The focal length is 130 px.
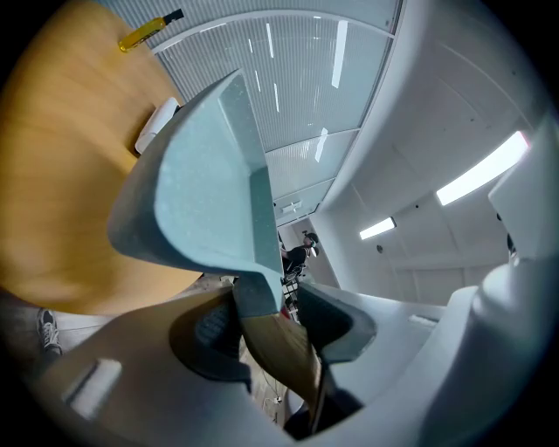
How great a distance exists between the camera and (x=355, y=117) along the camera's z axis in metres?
1.079

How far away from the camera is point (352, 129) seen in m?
1.240

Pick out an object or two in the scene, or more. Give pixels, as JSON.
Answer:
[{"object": "pan", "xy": [201, 183]}]

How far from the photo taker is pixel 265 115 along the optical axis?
838mm

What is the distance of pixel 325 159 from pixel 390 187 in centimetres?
146.3

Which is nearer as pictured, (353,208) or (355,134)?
(355,134)

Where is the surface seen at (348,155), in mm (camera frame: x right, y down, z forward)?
(1030, -1001, 1702)

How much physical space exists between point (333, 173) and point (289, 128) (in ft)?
4.463

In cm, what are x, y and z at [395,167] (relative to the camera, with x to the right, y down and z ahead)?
(200.8, -96.6, 173.1)

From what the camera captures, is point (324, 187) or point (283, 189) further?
point (324, 187)

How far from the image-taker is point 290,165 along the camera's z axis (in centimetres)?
152.4

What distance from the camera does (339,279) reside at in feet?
11.866

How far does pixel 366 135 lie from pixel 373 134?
6.10 inches

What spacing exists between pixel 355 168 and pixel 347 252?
2.491 m

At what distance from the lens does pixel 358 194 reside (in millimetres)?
2680

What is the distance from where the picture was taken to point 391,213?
209.0 cm

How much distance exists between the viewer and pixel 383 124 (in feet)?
4.137

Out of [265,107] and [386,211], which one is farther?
[386,211]
